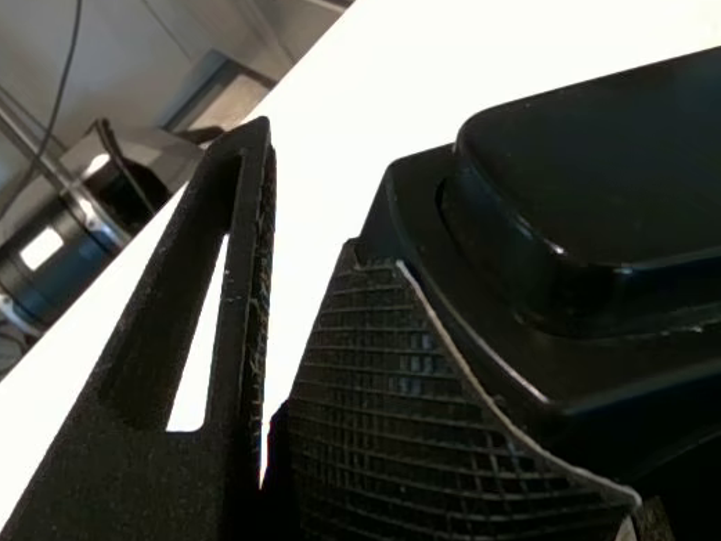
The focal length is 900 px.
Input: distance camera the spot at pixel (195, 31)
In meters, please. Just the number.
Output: 1.60
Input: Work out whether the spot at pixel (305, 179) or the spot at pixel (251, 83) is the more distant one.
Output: spot at pixel (251, 83)
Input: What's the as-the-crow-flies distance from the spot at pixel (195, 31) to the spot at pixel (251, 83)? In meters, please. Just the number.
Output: 0.15
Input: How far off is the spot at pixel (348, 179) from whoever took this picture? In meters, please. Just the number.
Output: 0.42
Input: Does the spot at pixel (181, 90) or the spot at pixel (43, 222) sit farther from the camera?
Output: spot at pixel (181, 90)
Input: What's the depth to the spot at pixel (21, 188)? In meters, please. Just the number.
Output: 1.39
